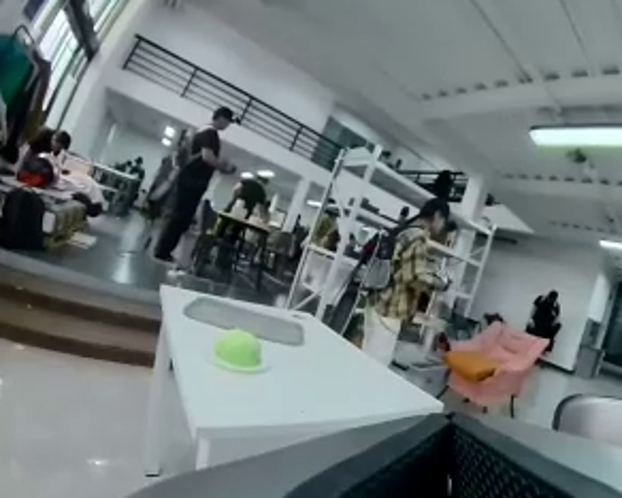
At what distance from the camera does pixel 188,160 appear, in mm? 3469 millimeters
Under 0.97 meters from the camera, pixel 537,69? No
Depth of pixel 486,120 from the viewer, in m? 2.883 meters
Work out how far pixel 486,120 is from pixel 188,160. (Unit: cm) 312.2 centimeters
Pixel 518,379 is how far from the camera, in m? 2.043 meters
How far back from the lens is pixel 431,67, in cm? 251.0 centimeters
